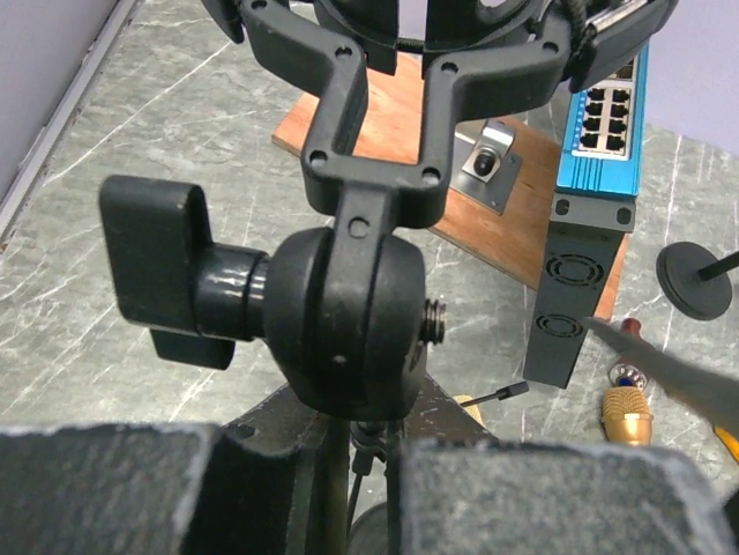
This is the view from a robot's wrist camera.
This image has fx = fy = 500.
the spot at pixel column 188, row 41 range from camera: 59.2 centimeters
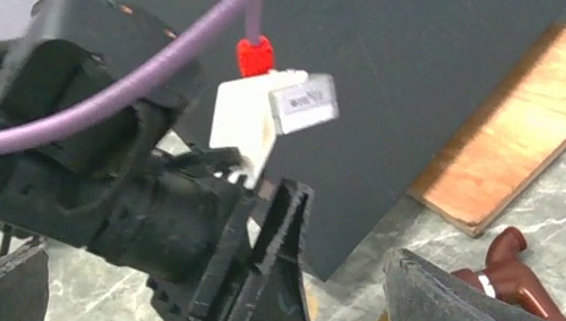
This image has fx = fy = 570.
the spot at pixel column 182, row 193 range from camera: 28.3 centimeters
